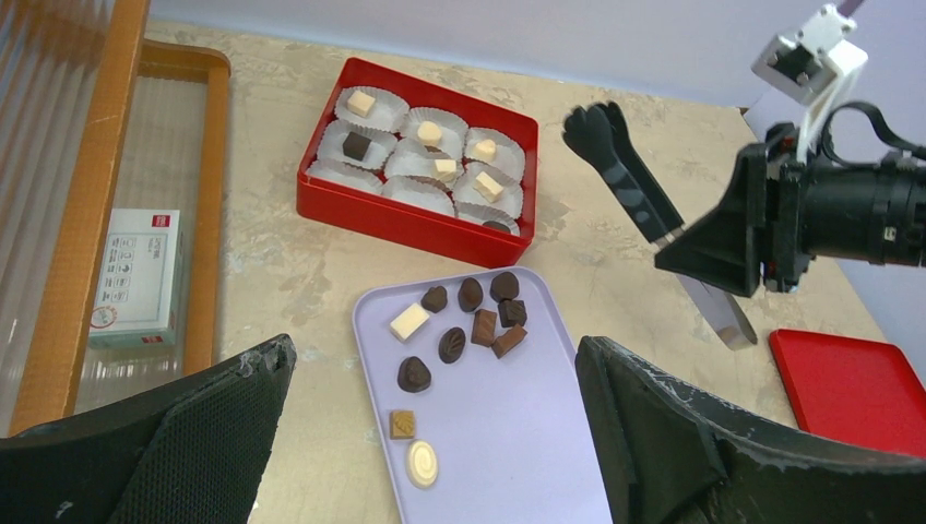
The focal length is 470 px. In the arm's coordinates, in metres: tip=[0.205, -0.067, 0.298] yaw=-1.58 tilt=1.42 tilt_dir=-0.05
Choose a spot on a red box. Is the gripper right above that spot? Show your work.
Red box: at (355, 210)
Going straight down, the gripper lands at: (355, 486)
Offset right in the image ~ -0.036 m
Offset up in the image ~ 0.248 m
Image right, in the arm's axes = (cos(yaw), sin(yaw)) = (cos(-1.58), sin(-1.58)) = (-0.009, -1.000)
Image up, in the arm's axes = (-sin(yaw), cos(yaw)) = (1.000, -0.009)
Move = offset right * image right + offset up * image up = -0.036 * (-0.009, -1.000) + 0.248 * (1.000, -0.009) = (0.248, 0.034) m
New position = tip + move = (0.205, -0.067) + (0.248, 0.034) = (0.453, -0.033) m
Length of the move = sqrt(0.248**2 + 0.034**2) = 0.250 m
Lined up (within 0.02 m)? 0.250 >= 0.02, so no
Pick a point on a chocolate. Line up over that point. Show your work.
Chocolate: at (451, 344)
Going straight down, the gripper lands at: (355, 486)
Offset right in the image ~ 0.073 m
Offset up in the image ~ 0.128 m
Image right, in the arm's axes = (cos(yaw), sin(yaw)) = (cos(-1.58), sin(-1.58)) = (-0.009, -1.000)
Image up, in the arm's axes = (-sin(yaw), cos(yaw)) = (1.000, -0.009)
Move = offset right * image right + offset up * image up = 0.073 * (-0.009, -1.000) + 0.128 * (1.000, -0.009) = (0.127, -0.074) m
New position = tip + move = (0.205, -0.067) + (0.127, -0.074) = (0.332, -0.141) m
Length of the move = sqrt(0.127**2 + (-0.074)**2) = 0.147 m
Lined up before the move (within 0.02 m)? 0.147 >= 0.02, so no
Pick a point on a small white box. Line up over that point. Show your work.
Small white box: at (133, 317)
Going straight down, the gripper lands at: (355, 486)
Offset right in the image ~ -0.180 m
Offset up in the image ~ 0.097 m
Image right, in the arm's axes = (cos(yaw), sin(yaw)) = (cos(-1.58), sin(-1.58)) = (-0.009, -1.000)
Image up, in the arm's axes = (-sin(yaw), cos(yaw)) = (1.000, -0.009)
Move = offset right * image right + offset up * image up = -0.180 * (-0.009, -1.000) + 0.097 * (1.000, -0.009) = (0.099, 0.179) m
New position = tip + move = (0.205, -0.067) + (0.099, 0.179) = (0.304, 0.112) m
Length of the move = sqrt(0.099**2 + 0.179**2) = 0.205 m
Lined up before the move (within 0.02 m)? 0.205 >= 0.02, so no
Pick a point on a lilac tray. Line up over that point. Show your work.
Lilac tray: at (499, 412)
Going straight down, the gripper lands at: (355, 486)
Offset right in the image ~ 0.126 m
Offset up in the image ~ 0.071 m
Image right, in the arm's axes = (cos(yaw), sin(yaw)) = (cos(-1.58), sin(-1.58)) = (-0.009, -1.000)
Image up, in the arm's axes = (-sin(yaw), cos(yaw)) = (1.000, -0.009)
Move = offset right * image right + offset up * image up = 0.126 * (-0.009, -1.000) + 0.071 * (1.000, -0.009) = (0.070, -0.127) m
New position = tip + move = (0.205, -0.067) + (0.070, -0.127) = (0.275, -0.194) m
Length of the move = sqrt(0.070**2 + (-0.127)**2) = 0.145 m
Lined up before the move (within 0.02 m)? 0.145 >= 0.02, so no
